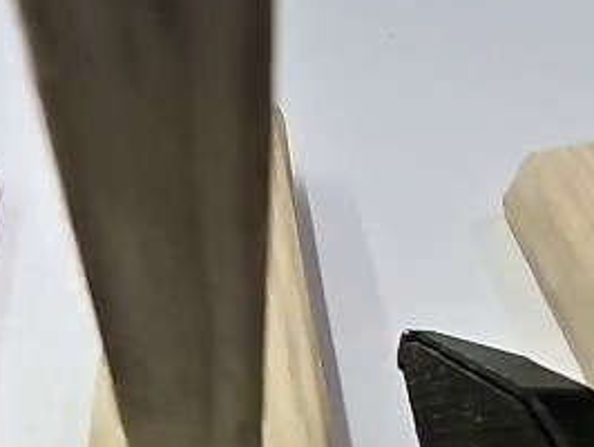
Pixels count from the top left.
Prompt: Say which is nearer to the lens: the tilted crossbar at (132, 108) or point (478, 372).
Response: the tilted crossbar at (132, 108)

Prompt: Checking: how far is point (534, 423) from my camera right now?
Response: 69 mm

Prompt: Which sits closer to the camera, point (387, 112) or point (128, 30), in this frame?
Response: point (128, 30)

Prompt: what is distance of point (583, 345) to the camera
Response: 136 mm

